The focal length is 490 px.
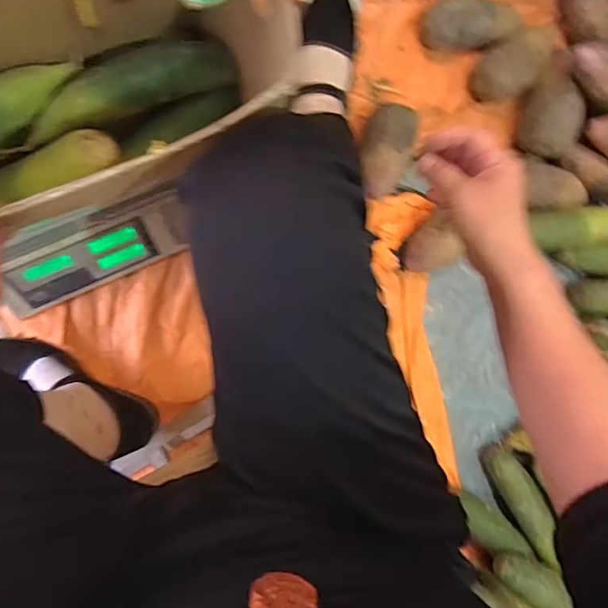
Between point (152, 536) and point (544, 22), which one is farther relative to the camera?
point (544, 22)

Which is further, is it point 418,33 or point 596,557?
point 418,33

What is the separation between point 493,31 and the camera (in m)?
0.689

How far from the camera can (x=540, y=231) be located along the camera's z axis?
74.7 cm

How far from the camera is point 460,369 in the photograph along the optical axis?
0.785 m

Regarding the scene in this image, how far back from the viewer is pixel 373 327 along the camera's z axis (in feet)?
1.047

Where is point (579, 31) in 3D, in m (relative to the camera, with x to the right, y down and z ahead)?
(0.404, -0.405, 0.723)

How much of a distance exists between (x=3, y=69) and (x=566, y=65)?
71.0 cm

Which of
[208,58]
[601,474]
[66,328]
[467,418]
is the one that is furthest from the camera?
[467,418]

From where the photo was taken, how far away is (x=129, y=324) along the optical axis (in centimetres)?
65.6

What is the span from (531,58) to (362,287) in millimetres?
582

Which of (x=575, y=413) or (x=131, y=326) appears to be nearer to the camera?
(x=575, y=413)

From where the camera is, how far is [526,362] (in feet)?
1.258

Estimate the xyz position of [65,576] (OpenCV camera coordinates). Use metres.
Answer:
(-0.165, 0.186, 0.337)

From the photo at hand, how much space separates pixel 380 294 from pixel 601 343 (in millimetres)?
339

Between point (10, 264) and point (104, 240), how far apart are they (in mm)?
109

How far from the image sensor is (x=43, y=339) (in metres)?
0.621

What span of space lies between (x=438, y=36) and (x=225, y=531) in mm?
662

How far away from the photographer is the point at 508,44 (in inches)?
27.05

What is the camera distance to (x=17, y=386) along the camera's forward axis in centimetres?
44.7

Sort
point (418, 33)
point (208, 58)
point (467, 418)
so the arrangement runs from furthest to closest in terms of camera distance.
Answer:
point (467, 418)
point (418, 33)
point (208, 58)

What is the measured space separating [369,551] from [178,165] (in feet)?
0.883

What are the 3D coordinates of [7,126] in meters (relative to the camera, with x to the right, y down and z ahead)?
(-0.281, -0.168, 0.426)
